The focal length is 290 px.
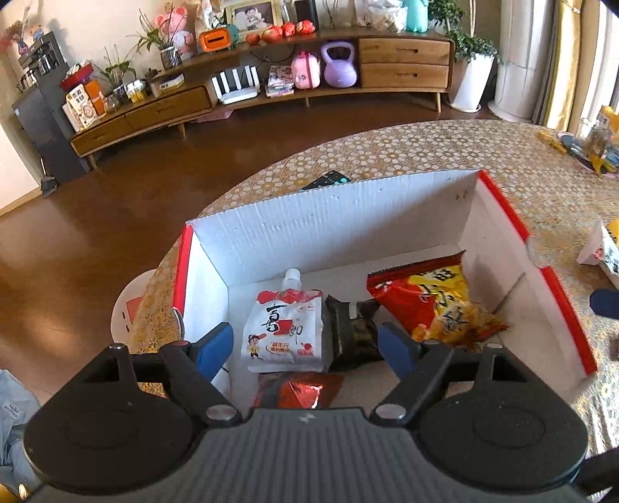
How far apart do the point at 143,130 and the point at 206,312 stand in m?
1.778

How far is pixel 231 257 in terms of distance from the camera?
0.279 meters

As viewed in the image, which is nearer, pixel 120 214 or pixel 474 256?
pixel 474 256

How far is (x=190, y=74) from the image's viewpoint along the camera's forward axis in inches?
52.93

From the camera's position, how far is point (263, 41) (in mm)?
1202

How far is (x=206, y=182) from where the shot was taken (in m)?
1.309

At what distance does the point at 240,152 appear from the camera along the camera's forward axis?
4.630ft

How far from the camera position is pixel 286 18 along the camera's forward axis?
1.239m

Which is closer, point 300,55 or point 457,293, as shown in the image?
point 457,293

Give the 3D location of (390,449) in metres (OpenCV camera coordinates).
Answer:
(0.016, 0.037, 0.045)

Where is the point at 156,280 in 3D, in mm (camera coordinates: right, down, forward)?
(-197, 29, 345)

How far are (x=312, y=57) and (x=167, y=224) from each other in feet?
3.682

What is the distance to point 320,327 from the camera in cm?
24.3

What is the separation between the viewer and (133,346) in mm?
288

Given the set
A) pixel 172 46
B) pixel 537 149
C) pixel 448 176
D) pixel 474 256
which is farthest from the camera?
pixel 172 46

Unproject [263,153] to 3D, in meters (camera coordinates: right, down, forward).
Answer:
(-0.213, -0.523, 1.370)

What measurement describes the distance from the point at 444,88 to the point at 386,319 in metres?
1.604

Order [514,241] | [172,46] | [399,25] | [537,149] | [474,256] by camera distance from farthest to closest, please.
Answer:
[172,46]
[399,25]
[537,149]
[474,256]
[514,241]

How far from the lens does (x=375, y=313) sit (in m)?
0.258

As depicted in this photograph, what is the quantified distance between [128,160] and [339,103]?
1.436m

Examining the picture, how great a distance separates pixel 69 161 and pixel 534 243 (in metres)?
2.527

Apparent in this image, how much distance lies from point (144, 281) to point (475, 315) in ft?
2.673

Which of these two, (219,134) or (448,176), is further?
(219,134)
